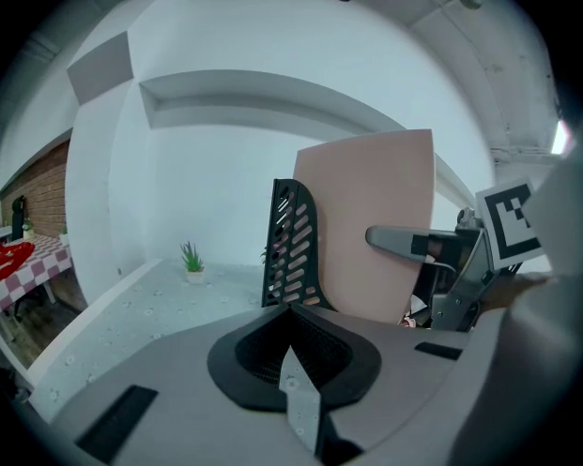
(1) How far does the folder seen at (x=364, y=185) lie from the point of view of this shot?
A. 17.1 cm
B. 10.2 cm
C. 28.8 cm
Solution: A
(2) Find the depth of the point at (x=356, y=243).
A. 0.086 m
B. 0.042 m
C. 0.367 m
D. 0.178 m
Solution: D
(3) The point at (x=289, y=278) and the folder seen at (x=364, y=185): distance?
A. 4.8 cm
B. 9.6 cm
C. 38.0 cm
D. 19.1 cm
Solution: D
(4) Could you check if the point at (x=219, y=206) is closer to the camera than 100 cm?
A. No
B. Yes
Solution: B
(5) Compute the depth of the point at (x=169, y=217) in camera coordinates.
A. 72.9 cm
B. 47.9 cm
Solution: B
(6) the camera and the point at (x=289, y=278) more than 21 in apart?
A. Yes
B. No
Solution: B
